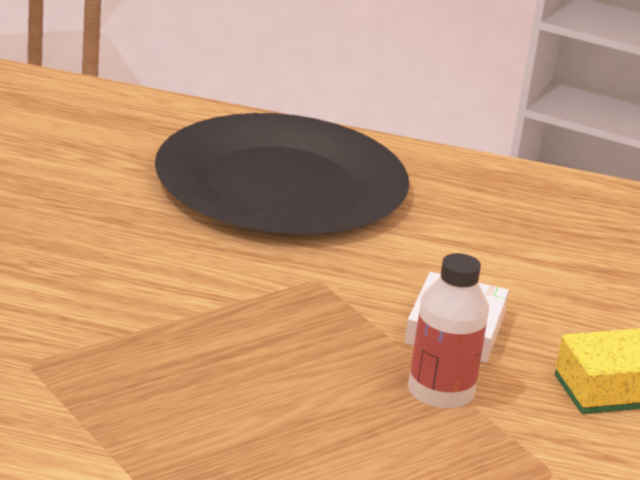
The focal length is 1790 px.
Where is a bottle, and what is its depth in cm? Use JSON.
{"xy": [450, 335], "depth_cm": 138.1}
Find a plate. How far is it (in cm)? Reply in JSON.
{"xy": [282, 173], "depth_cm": 172.2}
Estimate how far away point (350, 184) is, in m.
1.716
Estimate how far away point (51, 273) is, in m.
1.531
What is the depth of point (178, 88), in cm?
364.7
